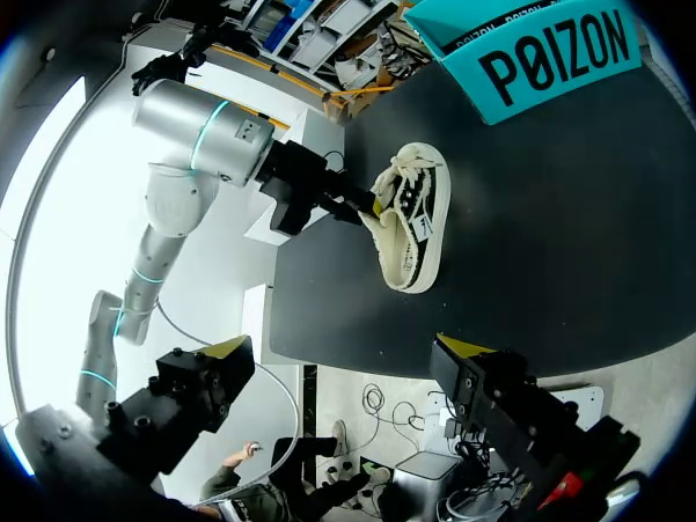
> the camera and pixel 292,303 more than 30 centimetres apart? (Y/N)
Y
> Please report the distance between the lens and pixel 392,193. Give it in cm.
37.1 centimetres
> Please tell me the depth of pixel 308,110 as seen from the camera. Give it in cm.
60.1 centimetres
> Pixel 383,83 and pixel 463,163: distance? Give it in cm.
209.6 centimetres
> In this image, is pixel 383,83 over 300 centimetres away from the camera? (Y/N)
N
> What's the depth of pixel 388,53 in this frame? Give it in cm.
133.8 centimetres
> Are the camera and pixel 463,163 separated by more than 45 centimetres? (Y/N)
N
